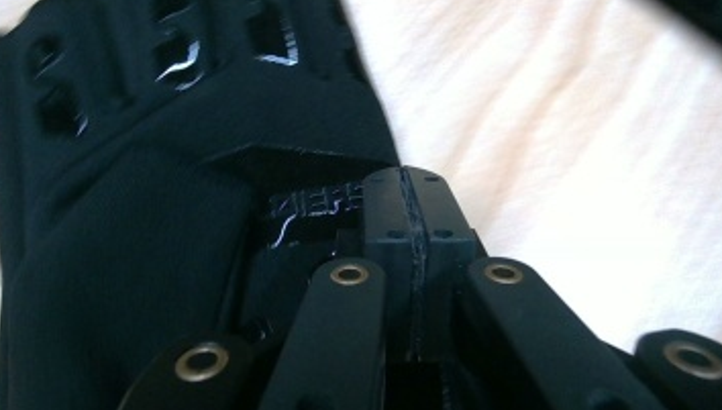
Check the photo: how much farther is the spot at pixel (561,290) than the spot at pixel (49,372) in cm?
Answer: ~2.5 centimetres
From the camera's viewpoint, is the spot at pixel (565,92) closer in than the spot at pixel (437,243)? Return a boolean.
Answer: false
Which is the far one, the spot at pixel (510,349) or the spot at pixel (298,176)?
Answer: the spot at pixel (298,176)
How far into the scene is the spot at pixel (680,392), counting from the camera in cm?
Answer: ~5.3 centimetres
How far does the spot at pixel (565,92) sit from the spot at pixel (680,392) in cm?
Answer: ~10.2 centimetres
